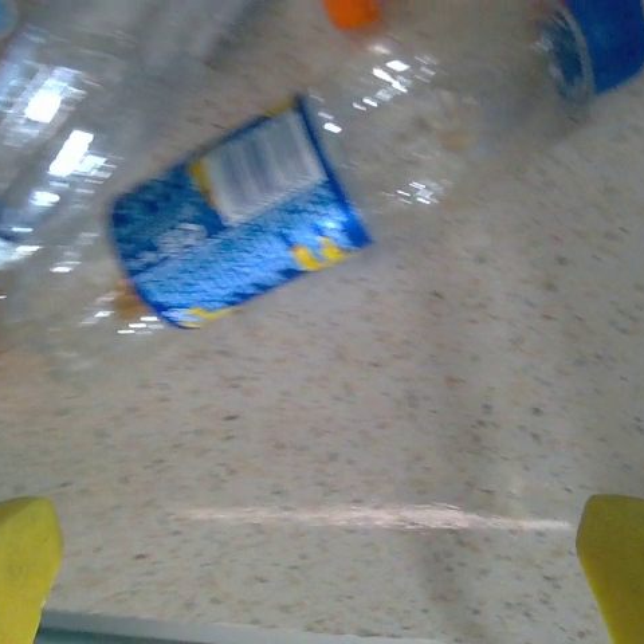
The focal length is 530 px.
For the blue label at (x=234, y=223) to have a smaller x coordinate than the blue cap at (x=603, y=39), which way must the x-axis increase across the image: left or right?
right
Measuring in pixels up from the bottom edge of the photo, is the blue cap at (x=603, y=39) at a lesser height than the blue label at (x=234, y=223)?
no
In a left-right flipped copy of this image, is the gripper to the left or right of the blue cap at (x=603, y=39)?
right
